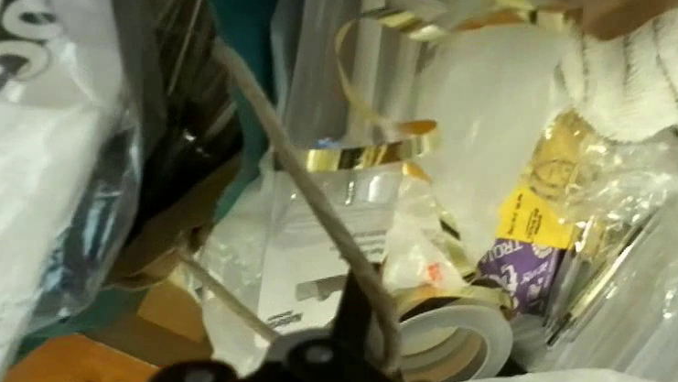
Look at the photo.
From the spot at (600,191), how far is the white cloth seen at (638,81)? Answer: 2.7 in
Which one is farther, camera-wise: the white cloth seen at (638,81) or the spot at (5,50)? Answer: the white cloth seen at (638,81)
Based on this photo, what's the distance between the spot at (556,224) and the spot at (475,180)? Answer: 4.5 in
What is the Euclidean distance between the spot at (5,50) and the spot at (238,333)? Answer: 5.3 in
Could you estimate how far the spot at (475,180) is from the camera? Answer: 10.2 in
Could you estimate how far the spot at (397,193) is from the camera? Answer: 11.2 in
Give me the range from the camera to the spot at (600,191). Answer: 12.7 in
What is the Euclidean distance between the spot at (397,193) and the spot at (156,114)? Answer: 3.9 in
